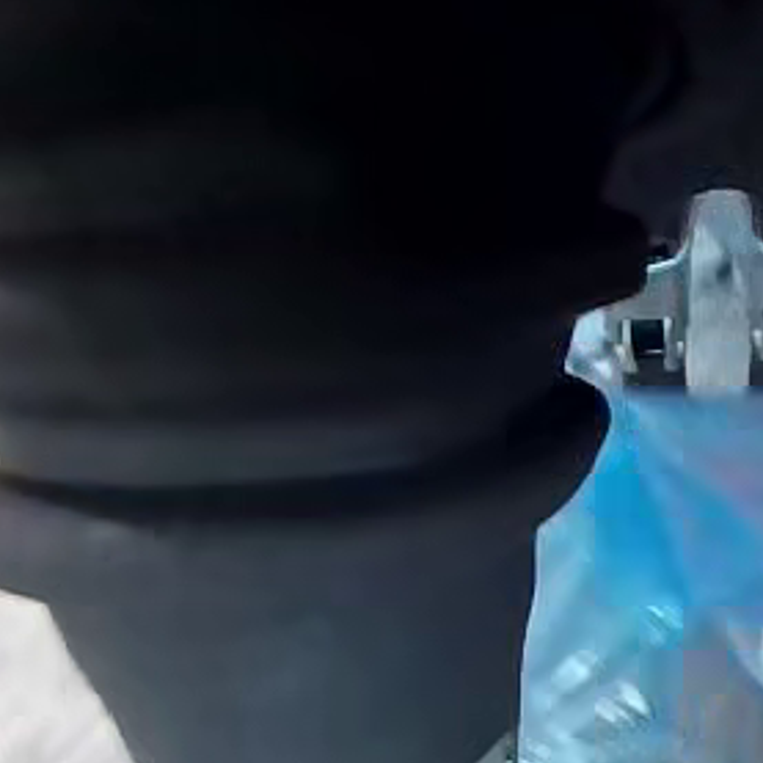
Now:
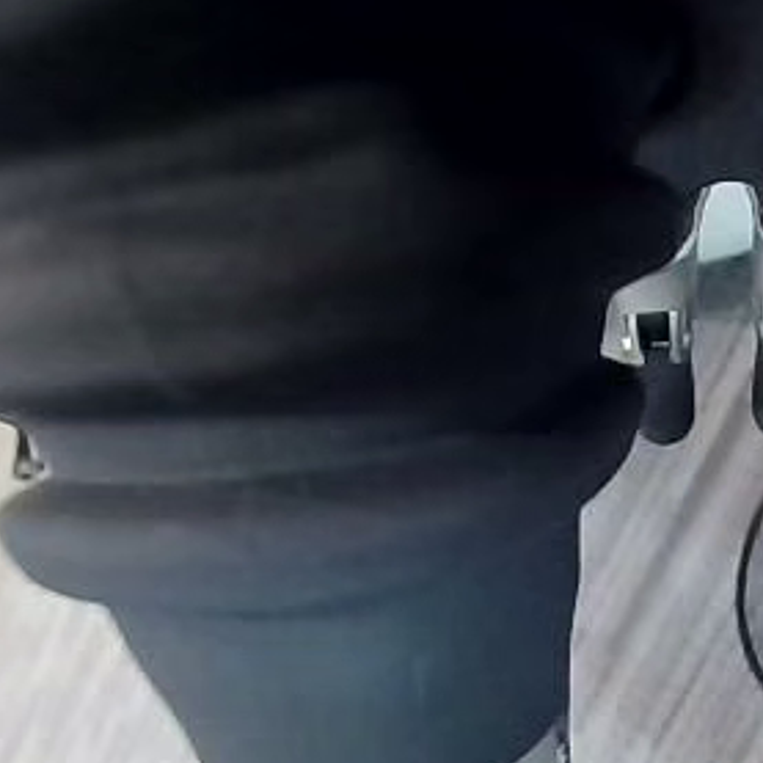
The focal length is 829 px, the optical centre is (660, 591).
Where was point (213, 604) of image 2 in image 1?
on the gripper
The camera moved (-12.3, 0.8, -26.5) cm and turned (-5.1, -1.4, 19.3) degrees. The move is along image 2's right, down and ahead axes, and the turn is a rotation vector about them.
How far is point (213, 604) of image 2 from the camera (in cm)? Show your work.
In image 1: it moves with the camera, so can't triangulate
Depth by eye ~ 7.6 cm
